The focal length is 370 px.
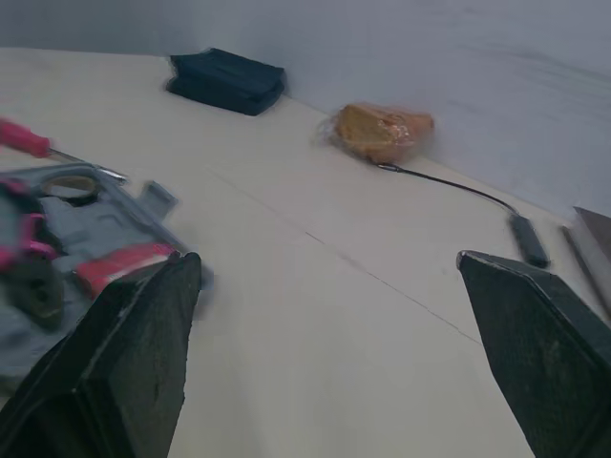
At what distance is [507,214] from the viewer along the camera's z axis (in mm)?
516

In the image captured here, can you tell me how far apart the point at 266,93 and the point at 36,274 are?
533 mm

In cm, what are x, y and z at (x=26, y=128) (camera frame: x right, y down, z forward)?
(-30.1, -10.9, 40.2)

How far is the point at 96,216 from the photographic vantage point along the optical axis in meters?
0.286

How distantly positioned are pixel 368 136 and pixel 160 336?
511mm

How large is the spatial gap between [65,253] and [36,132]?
0.239m

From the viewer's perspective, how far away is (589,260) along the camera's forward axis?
40.9 centimetres

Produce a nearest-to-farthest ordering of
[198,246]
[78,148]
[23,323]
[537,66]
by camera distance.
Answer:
[23,323]
[198,246]
[78,148]
[537,66]

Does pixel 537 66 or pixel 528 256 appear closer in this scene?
pixel 528 256

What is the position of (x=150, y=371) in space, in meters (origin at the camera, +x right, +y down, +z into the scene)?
(-0.028, 0.025, 0.067)

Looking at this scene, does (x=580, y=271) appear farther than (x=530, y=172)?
No

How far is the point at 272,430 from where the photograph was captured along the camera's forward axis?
7.33 inches

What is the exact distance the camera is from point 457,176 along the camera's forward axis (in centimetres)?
60.1

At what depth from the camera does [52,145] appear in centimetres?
38.0

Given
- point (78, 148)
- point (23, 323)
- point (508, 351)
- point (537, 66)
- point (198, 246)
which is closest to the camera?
point (508, 351)

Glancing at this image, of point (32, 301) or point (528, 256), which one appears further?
point (528, 256)

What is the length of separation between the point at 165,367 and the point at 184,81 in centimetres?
62.8

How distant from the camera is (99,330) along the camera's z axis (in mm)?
60

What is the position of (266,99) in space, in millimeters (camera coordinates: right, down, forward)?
(-71, -234, 676)

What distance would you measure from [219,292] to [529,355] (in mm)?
216

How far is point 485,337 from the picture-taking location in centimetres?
8.8

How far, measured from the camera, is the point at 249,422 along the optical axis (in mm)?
187

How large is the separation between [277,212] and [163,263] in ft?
0.961
